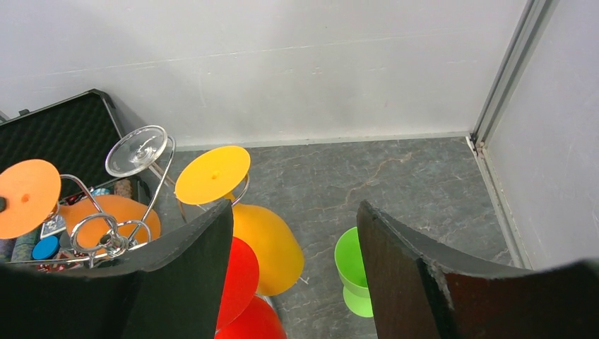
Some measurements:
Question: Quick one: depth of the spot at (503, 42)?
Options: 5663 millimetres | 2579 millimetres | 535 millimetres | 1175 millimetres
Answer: 535 millimetres

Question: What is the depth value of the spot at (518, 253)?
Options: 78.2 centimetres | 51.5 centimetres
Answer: 51.5 centimetres

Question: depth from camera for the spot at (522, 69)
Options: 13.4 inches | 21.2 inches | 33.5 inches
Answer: 21.2 inches

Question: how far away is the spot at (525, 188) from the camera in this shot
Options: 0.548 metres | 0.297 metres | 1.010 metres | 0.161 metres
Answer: 0.548 metres

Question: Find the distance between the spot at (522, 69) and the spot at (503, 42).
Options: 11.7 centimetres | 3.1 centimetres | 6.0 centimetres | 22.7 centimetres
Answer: 6.0 centimetres

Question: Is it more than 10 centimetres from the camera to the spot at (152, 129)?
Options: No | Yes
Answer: Yes

